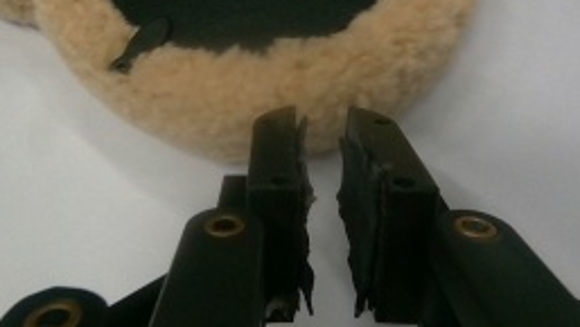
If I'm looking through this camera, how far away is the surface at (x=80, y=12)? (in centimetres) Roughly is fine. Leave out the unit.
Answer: 13
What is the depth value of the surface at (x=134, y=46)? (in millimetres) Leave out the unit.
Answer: 120
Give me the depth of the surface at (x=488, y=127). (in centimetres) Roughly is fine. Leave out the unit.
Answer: 13
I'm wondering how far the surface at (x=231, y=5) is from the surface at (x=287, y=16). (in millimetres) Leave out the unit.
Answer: 16
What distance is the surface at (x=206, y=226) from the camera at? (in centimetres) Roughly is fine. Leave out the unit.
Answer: 7
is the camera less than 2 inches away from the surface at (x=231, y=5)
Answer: no
